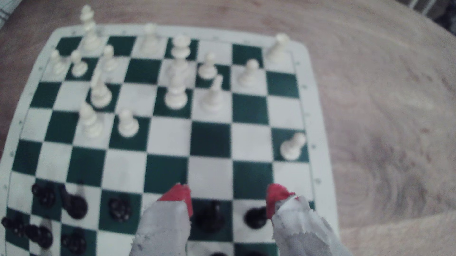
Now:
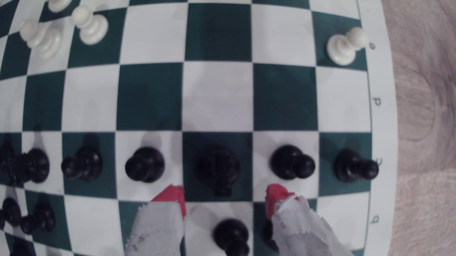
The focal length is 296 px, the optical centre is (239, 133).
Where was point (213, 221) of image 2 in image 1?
[207, 253]
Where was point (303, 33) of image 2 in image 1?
[264, 140]
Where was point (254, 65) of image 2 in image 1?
[233, 161]
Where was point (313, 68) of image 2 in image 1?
[271, 163]
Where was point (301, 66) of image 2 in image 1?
[263, 162]
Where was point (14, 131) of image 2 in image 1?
[57, 181]
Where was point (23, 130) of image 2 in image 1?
[67, 181]
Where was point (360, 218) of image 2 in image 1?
out of view
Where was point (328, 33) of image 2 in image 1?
[281, 140]
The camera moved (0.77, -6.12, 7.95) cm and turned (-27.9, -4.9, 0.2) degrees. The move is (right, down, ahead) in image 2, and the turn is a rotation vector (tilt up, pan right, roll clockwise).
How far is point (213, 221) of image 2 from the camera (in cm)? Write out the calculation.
In image 1: (207, 253)
Lens distortion: too large to triangulate
Estimated depth ~ 15.0 cm
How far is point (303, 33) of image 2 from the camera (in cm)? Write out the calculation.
In image 1: (264, 140)
Lens distortion: too large to triangulate
Estimated depth ~ 16.1 cm
